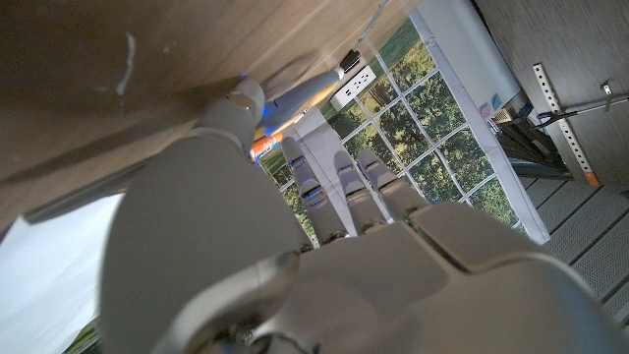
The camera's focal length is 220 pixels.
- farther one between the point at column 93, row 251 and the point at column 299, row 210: the point at column 299, row 210
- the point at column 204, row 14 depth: 3 inches
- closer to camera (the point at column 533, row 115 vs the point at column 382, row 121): the point at column 382, row 121
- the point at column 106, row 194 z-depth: 5 inches
